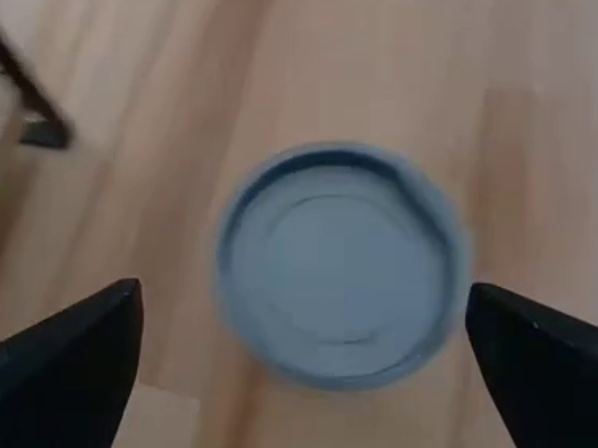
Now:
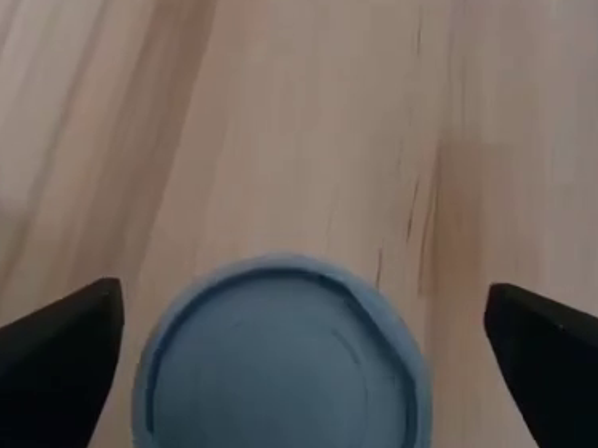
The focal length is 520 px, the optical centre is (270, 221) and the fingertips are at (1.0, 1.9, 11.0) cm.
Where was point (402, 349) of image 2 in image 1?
[444, 225]
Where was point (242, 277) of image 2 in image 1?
[303, 161]
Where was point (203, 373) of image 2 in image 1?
[268, 240]
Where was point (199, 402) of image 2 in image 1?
[264, 262]
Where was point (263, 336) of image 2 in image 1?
[317, 209]
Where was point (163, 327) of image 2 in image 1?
[234, 200]
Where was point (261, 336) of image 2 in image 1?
[315, 210]
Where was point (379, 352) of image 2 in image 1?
[423, 229]
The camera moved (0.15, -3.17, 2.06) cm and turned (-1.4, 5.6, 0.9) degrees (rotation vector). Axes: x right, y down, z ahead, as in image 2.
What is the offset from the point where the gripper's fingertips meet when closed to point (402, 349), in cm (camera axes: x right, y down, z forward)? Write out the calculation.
In image 1: (444, 225)
Lens distortion: small
Corrected for the turn = (444, 225) rotated by (1.4, -5.6, -0.9) degrees = (389, 210)
Parallax in y = 210 - 349 = -139 px
Pixels from centre = 210 - 221 = -11 px
Depth = (focal length * move down - pixels from centre * move ahead) / parallax = (520 * (-3.17) - (-11) * 2.06) / (-139) = (-1648.4 - (-22.66)) / (-139) = -1625.74 / (-139) = 11.7 cm
Right of the camera = (x - centre x) * depth / focal length = (402 - 270) * 11.7 / 520 = 3.0 cm
Down from the camera = (y - centre y) * depth / focal length = (349 - 221) * 11.7 / 520 = 2.9 cm
From the fingertips = (right, down, depth) - fingertips = (3.0, 2.9, 11.7) - (1.0, 1.9, 11.0) = (2.0, 1.0, 0.7) cm
Between the fingers? maybe
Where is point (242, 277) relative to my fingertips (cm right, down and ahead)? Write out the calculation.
In image 1: (303, 161)
Lens distortion: small
Corrected for the turn = (303, 161) rotated by (1.4, -5.6, -0.9) degrees = (251, 148)
Parallax in y = 148 - 277 = -129 px
Pixels from centre = 148 - 221 = -73 px
Depth = (focal length * move down - pixels from centre * move ahead) / parallax = (520 * (-3.17) - (-73) * 2.06) / (-129) = (-1648.4 - (-150.38)) / (-129) = -1498.02 / (-129) = 11.6 cm
Right of the camera = (x - centre x) * depth / focal length = (242 - 270) * 11.6 / 520 = -0.6 cm
Down from the camera = (y - centre y) * depth / focal length = (277 - 221) * 11.6 / 520 = 1.2 cm
From the fingertips = (right, down, depth) - fingertips = (-0.6, 1.2, 11.6) - (1.0, 1.9, 11.0) = (-1.6, -0.7, 0.6) cm
Between the fingers? maybe
